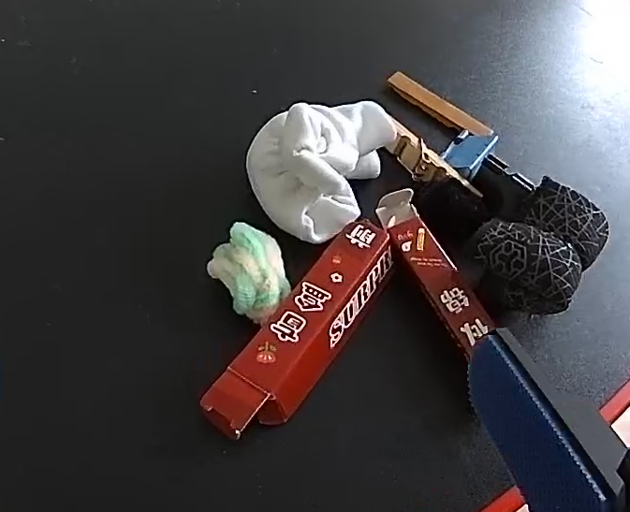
how far away is pixel (466, 94) from the camera in this shot
(A) 45.3 cm
(B) 29.1 cm
Answer:
B
Does pixel (265, 438) fall at a range of less than 26 cm from the camera?
(A) No
(B) Yes
Answer:
B
Let me know the depth of pixel (17, 497).
(A) 10.3 cm
(B) 21.7 cm
(C) 15.0 cm
(D) 31.6 cm
Answer:
C
depth from camera for pixel (236, 34)
(A) 19.9 cm
(B) 30.0 cm
(C) 45.4 cm
(D) 13.2 cm
Answer:
B
